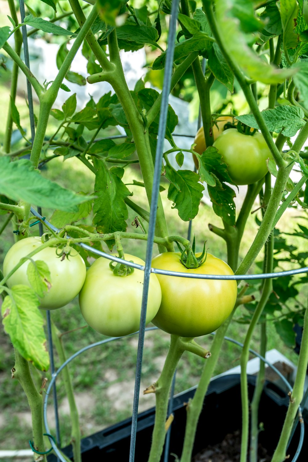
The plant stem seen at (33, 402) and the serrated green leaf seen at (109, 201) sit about 21.5 cm from each other.
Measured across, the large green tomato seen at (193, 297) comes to 8.1 cm.
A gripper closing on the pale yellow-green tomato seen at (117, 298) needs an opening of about 7.2 cm.
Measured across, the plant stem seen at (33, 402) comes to 1.3 cm.
